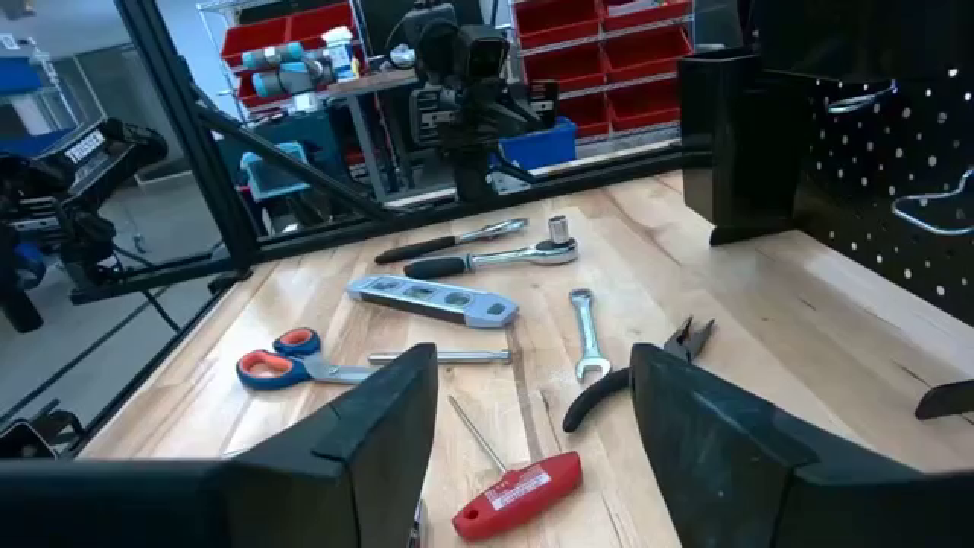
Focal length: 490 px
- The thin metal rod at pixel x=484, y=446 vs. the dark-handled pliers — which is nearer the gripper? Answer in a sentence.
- Of the thin metal rod at pixel x=484, y=446 and the dark-handled pliers, the one closer to the gripper's fingertips is the thin metal rod.
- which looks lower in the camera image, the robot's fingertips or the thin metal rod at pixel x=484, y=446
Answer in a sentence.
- In the camera image, the thin metal rod at pixel x=484, y=446 appears lower than the robot's fingertips.
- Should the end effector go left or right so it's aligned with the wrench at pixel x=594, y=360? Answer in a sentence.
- With respect to the fingers, the wrench at pixel x=594, y=360 is located on the right.
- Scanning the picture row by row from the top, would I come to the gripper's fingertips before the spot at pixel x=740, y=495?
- Yes.
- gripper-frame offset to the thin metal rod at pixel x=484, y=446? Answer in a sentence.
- Using the gripper's own axes, the move from the fingertips to the thin metal rod at pixel x=484, y=446 is 14mm left, 155mm down and 159mm forward.
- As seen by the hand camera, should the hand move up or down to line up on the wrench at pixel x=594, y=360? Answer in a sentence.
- To face the wrench at pixel x=594, y=360 head-on, the arm should shift in its camera frame down.
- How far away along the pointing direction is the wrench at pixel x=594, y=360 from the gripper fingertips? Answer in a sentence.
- The forward offset of the wrench at pixel x=594, y=360 from the gripper's fingertips along the gripper's pointing direction is 224mm.
